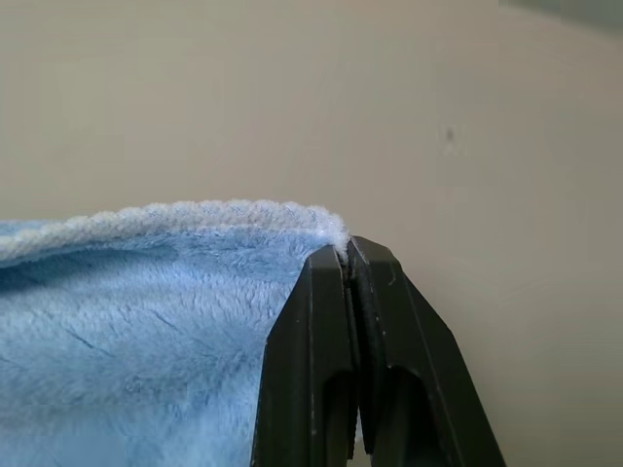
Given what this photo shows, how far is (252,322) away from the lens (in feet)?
0.32

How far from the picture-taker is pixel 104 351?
0.305 feet

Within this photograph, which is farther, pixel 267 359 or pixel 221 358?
pixel 221 358

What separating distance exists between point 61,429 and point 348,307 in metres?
0.08

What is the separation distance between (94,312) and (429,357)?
0.08 metres

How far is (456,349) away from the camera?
0.210 feet

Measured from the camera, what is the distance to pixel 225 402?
0.10 metres

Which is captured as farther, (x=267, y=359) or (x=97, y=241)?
(x=97, y=241)

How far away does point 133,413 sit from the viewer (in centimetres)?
9.4

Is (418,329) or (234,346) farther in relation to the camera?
(234,346)

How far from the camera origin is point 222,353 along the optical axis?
9.7cm

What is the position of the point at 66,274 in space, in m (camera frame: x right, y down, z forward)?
(-0.061, 0.011, 0.096)

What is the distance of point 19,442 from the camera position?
0.302ft

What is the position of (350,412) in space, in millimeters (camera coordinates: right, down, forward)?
(7, 30, 63)

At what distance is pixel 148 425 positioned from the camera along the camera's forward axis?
0.309ft

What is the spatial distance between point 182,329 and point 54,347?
0.100 feet

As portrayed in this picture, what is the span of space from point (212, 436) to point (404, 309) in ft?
0.19

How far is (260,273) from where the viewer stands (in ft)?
0.33

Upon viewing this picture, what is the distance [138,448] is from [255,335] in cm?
3.9

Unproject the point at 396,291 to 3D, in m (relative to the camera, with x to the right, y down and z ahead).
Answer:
(0.017, 0.011, 0.072)
